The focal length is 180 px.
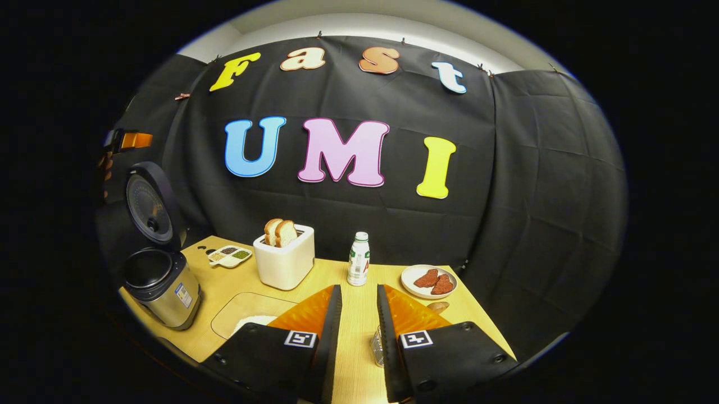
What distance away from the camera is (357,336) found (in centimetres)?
30.6

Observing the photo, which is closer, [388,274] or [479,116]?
[388,274]

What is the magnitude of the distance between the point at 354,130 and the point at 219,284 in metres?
0.815

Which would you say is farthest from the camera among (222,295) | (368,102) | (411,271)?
(368,102)

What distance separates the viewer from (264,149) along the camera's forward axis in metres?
0.670

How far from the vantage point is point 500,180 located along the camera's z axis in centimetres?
73.6

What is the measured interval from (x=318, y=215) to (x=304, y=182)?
0.165 meters

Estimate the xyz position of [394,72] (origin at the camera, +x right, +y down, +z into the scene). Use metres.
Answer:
(0.169, -0.758, 0.646)

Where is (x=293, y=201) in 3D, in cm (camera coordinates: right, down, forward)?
(-28.1, -2.3, 72.3)

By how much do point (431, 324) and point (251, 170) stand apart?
33.04 inches

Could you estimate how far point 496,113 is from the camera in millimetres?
704

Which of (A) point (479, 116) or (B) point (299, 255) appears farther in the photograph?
(A) point (479, 116)

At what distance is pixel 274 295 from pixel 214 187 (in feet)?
2.144

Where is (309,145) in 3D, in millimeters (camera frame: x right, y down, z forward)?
(-208, -284, 687)

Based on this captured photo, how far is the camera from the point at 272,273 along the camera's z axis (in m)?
0.432

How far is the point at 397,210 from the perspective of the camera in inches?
30.00

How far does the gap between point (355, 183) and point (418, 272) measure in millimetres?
469

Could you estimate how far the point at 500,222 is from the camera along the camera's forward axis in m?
0.719

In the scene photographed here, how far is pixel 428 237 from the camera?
798 millimetres

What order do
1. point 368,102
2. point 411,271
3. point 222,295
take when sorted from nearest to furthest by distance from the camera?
point 222,295 < point 411,271 < point 368,102

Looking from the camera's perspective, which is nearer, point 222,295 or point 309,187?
point 222,295

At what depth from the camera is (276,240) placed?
453 millimetres

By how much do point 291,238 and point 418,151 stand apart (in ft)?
2.086
